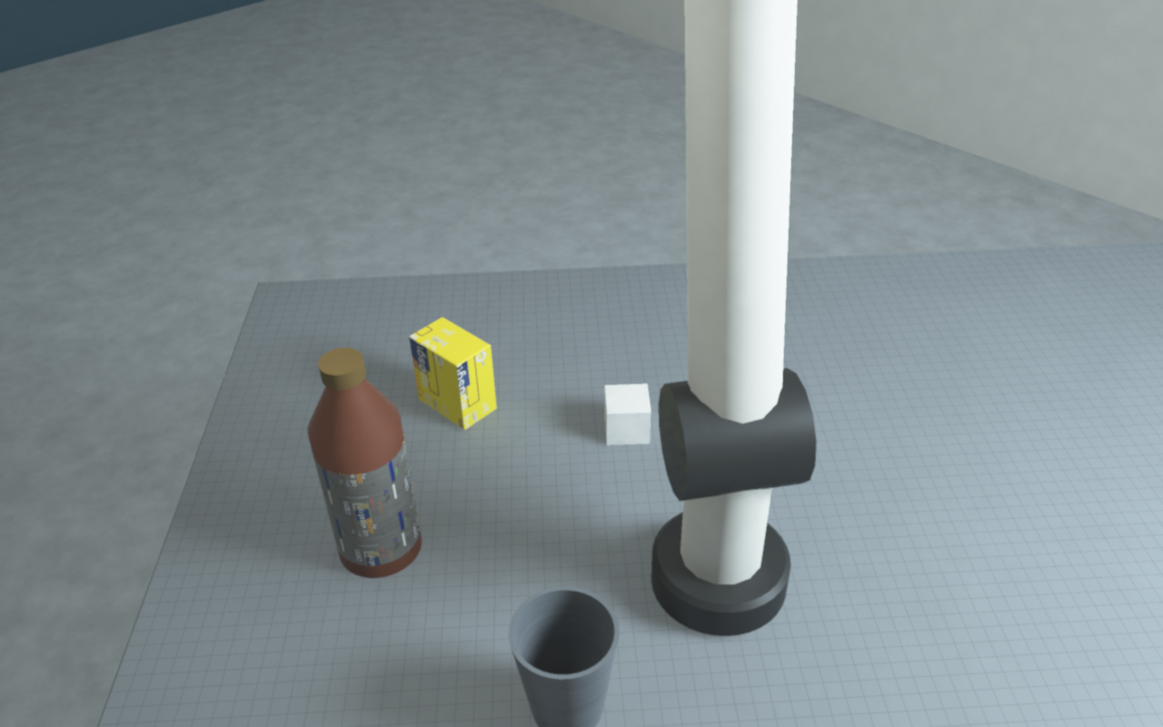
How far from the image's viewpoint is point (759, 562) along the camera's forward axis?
0.710m

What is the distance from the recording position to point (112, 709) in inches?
26.50

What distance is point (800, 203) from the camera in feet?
8.435

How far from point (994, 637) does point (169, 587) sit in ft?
2.010

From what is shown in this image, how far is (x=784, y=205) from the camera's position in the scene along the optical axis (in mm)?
568

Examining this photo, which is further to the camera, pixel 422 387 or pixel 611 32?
pixel 611 32

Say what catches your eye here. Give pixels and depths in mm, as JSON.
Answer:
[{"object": "bottle", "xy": [363, 470], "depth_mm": 688}, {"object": "cup", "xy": [564, 647], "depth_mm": 669}]

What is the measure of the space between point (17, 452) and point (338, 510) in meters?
1.471

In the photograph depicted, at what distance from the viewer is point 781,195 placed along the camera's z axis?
0.562 m

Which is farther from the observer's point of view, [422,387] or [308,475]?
[422,387]

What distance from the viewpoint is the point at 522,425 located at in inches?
35.10

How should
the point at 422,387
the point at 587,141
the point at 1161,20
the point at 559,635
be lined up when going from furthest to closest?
the point at 587,141, the point at 1161,20, the point at 422,387, the point at 559,635

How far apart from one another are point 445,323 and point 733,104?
1.395 ft

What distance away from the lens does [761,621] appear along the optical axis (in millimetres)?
706

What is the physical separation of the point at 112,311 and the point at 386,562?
1.773 m

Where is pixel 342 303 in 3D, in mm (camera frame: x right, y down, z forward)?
(-253, -63, 1048)

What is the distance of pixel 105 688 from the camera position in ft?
4.829

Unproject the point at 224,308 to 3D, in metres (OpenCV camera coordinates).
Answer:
(-0.810, -0.125, 2.242)
